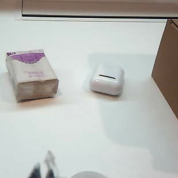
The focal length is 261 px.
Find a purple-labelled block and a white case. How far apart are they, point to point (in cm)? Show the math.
Purple-labelled block: pixel (30, 74), depth ≈ 31.7 cm
White case: pixel (107, 79), depth ≈ 33.3 cm
Offset in the image plane ≈ 9.6 cm
Depth offset = 33.3 - 31.7 = 1.6 cm
Straight-line distance = sqrt(offset in the image plane^2 + depth offset^2) = sqrt(9.6^2 + 1.6^2) = 9.7 cm
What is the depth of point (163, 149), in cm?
27.6
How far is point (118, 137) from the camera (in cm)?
28.4
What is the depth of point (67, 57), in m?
0.411
